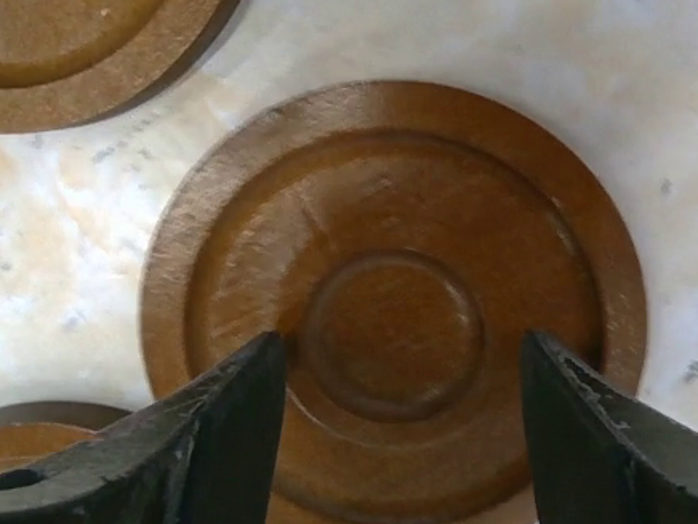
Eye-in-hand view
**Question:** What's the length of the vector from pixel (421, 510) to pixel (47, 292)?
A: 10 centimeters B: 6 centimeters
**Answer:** A

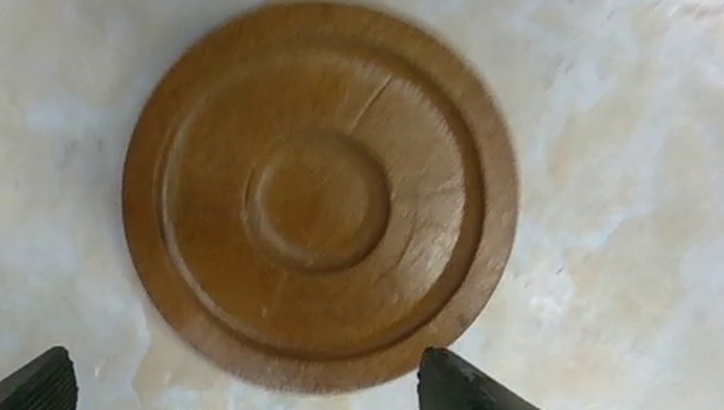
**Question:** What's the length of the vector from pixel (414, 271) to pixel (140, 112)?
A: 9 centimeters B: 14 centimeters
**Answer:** A

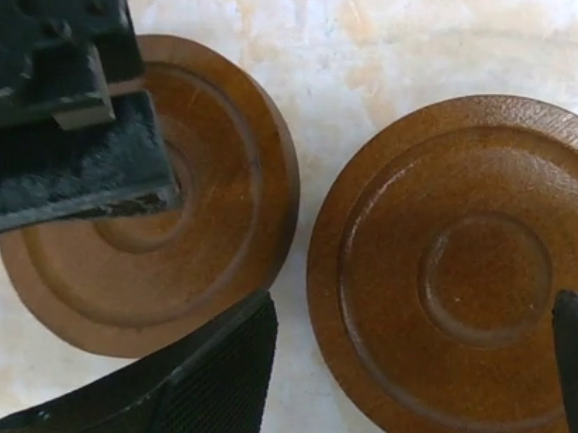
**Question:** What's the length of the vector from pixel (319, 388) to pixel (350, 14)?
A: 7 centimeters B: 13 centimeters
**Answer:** B

